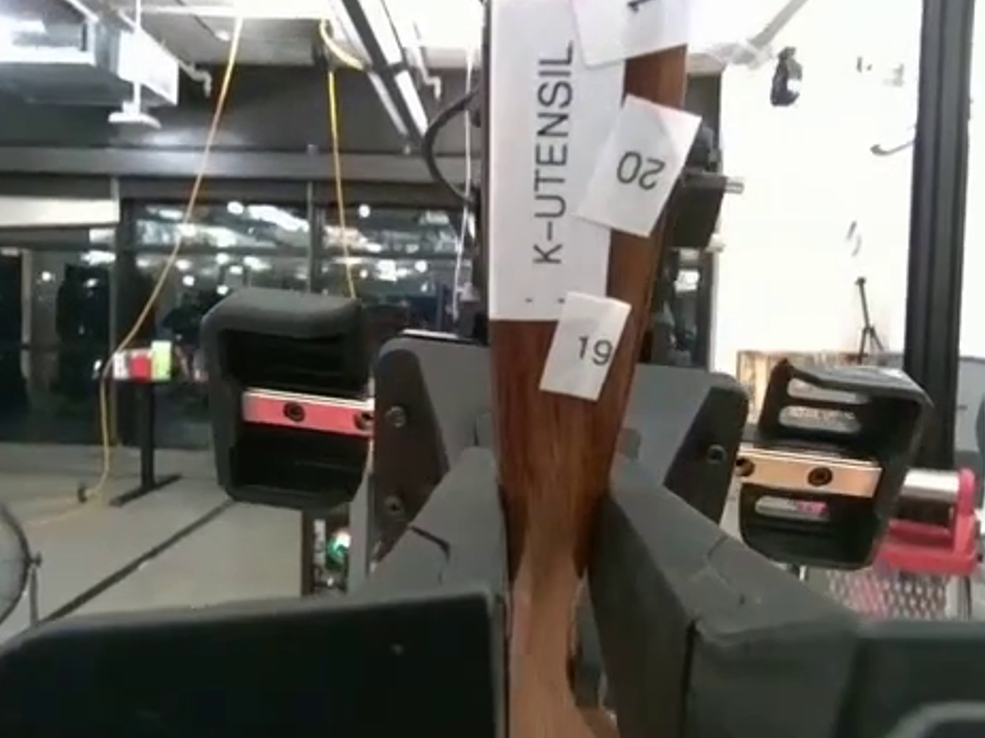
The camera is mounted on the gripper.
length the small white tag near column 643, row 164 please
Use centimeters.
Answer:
~1.3 centimeters.
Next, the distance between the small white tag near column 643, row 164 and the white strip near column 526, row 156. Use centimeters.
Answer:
~1.2 centimeters.
